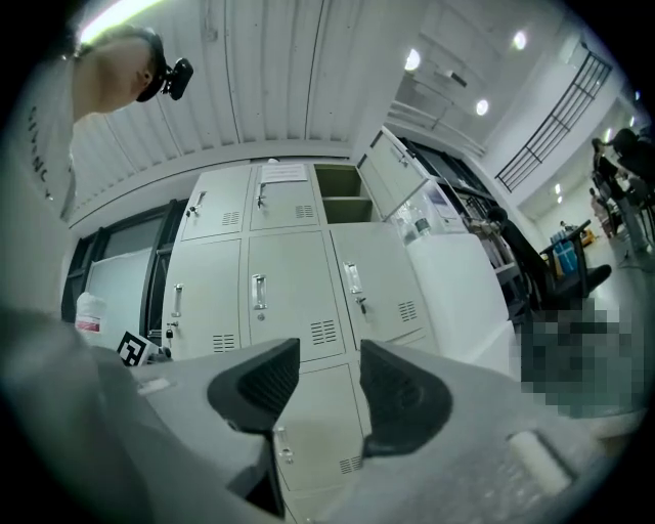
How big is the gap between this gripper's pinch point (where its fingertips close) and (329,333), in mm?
357

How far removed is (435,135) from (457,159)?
1.23 metres

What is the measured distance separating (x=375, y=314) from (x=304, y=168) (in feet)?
2.47

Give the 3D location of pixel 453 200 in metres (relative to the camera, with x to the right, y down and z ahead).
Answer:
(2.285, -1.140, 2.307)

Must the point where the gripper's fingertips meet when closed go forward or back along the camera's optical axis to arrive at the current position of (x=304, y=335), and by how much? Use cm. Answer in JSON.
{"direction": "forward", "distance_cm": 30.8}

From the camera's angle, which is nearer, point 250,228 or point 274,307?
point 274,307

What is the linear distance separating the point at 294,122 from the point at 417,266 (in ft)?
5.92

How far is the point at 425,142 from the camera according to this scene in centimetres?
315.6

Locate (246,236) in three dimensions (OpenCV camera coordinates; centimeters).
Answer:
(-30.3, -8.9, 51.5)

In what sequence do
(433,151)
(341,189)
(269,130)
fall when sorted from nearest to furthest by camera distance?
(341,189) → (269,130) → (433,151)

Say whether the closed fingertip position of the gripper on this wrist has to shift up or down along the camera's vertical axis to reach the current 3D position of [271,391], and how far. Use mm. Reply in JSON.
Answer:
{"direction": "down", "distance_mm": 20}

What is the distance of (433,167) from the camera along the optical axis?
2.50m

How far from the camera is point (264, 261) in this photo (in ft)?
1.60

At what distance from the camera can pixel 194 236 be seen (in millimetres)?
482

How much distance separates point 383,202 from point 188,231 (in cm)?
83.1

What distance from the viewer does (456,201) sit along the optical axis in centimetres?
226.9

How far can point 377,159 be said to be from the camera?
668mm

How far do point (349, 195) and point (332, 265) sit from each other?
0.65 m

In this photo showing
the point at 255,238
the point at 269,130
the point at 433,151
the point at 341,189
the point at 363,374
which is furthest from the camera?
the point at 433,151

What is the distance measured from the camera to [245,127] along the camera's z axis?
1.19 meters

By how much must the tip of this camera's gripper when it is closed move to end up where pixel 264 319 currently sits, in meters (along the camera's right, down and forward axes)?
(-0.183, 0.116, 0.308)

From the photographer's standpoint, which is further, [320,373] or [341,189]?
[341,189]

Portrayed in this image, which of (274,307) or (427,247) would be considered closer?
(274,307)

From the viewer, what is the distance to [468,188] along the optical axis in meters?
2.47

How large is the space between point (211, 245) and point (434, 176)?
3.44 meters

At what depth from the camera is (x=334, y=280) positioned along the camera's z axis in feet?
1.63

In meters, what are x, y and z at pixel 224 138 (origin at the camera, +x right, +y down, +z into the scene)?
(-1.139, -1.329, 1.214)
